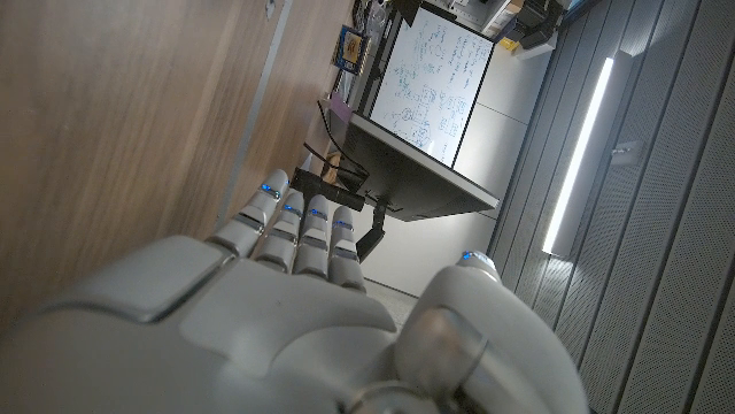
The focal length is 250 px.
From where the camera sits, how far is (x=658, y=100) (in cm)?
141.5

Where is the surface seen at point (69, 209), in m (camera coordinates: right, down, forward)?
(-0.131, -0.001, 0.114)

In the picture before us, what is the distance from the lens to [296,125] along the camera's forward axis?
425mm

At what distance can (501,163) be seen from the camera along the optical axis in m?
2.409

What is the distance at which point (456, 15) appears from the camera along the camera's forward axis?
6.711 feet

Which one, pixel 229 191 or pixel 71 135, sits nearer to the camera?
pixel 71 135

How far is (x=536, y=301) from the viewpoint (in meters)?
1.719

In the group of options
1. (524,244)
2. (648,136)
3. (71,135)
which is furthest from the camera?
(524,244)

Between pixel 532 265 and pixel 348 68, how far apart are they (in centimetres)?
184.9

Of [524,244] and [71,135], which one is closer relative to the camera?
[71,135]

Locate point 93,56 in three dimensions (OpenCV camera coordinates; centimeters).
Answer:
(-10.9, -5.9, 10.4)

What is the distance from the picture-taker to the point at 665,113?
1.366 metres

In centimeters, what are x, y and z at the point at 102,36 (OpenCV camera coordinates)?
(-10.7, -6.7, 10.5)

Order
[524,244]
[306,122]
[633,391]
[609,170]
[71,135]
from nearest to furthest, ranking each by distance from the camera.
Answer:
[71,135]
[306,122]
[633,391]
[609,170]
[524,244]

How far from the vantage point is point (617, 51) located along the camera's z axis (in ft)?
5.338

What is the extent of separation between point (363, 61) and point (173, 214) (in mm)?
671

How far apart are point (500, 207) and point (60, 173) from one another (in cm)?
270.4

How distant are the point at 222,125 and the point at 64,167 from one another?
11.6 centimetres

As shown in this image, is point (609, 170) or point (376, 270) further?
point (376, 270)

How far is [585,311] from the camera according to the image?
1.415m

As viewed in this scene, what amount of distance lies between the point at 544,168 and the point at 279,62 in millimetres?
2362

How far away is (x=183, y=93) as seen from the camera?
0.519 feet

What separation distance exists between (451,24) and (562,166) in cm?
132.8
